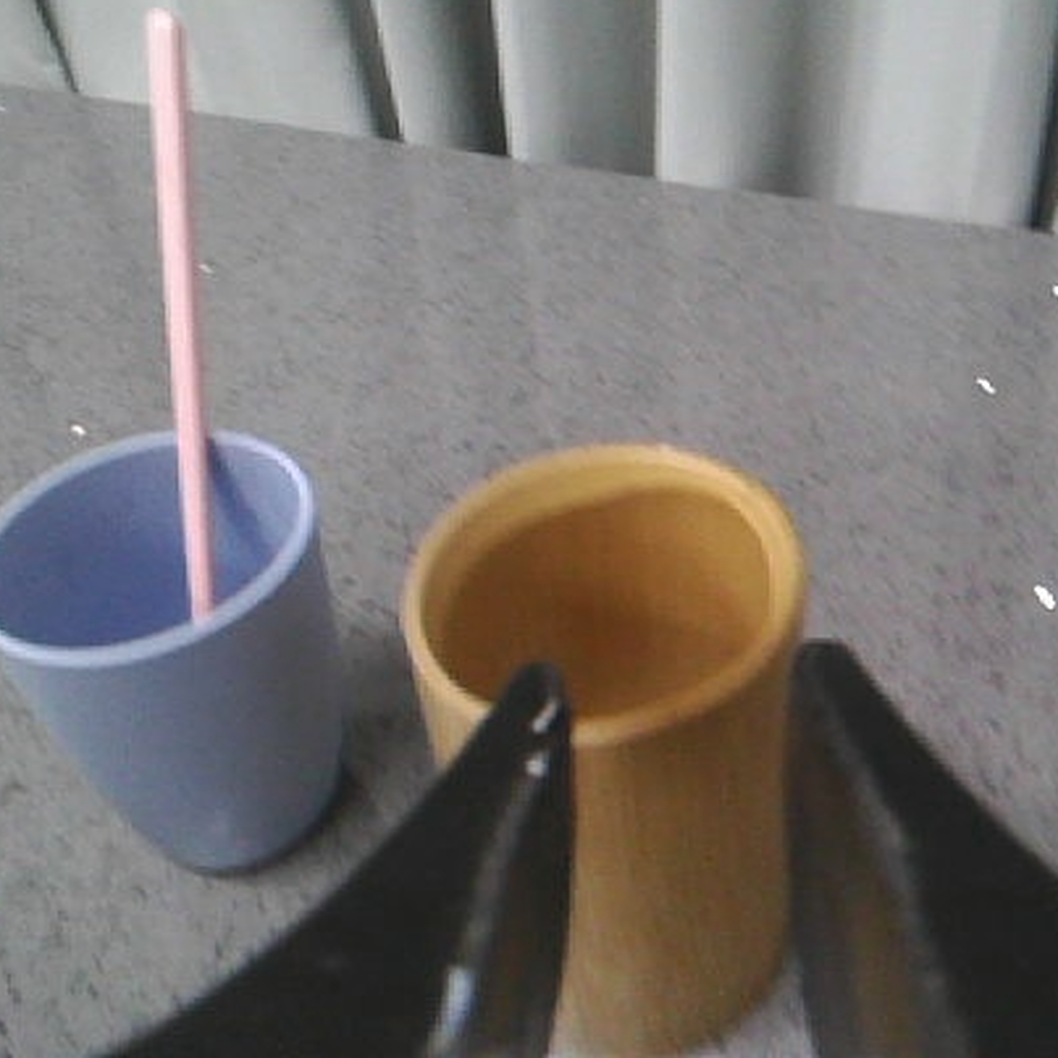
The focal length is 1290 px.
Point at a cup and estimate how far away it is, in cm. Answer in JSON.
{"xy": [200, 723], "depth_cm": 29.7}
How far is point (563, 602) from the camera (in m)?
0.305
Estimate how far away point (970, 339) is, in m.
0.537
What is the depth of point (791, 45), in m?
0.620
